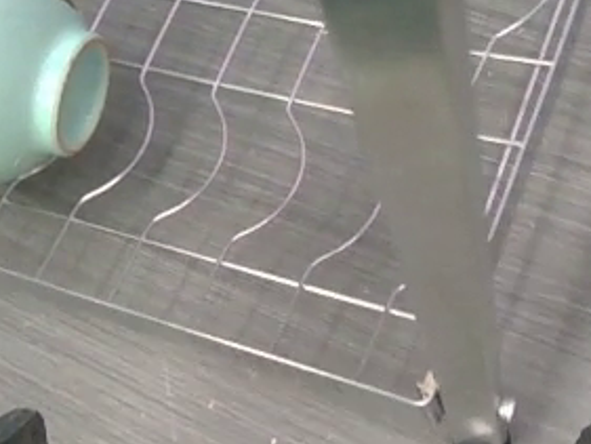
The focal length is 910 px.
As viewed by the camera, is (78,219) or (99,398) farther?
(78,219)

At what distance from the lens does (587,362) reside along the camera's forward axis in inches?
14.34

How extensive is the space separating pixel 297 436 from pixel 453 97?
0.240 meters

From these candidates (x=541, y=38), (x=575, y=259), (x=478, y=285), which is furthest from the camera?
(x=541, y=38)

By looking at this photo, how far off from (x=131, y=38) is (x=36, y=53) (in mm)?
143

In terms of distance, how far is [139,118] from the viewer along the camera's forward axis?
0.482m

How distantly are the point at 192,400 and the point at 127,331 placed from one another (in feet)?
0.164

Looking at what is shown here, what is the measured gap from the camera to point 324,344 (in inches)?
15.70

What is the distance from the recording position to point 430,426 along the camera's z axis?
1.212 ft

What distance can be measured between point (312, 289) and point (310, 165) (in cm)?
6.5

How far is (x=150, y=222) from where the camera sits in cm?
45.1

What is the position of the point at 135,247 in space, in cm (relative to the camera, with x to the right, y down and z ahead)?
(-7.7, 1.3, 44.8)

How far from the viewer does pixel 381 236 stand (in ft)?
1.361

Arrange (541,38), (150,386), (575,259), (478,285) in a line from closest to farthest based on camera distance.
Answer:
(478,285)
(575,259)
(150,386)
(541,38)

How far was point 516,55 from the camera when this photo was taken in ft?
1.441

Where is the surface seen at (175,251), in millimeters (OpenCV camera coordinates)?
(-57, 15, 440)

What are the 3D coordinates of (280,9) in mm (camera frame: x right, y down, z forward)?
(-7, -109, 489)

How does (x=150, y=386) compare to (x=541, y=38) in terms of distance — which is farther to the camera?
(x=541, y=38)

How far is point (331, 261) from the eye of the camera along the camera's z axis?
0.416 meters

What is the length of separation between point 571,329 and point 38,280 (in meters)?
0.253

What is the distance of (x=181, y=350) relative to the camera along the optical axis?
16.38 inches

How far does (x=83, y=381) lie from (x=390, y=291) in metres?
0.149

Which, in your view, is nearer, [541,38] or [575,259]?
[575,259]
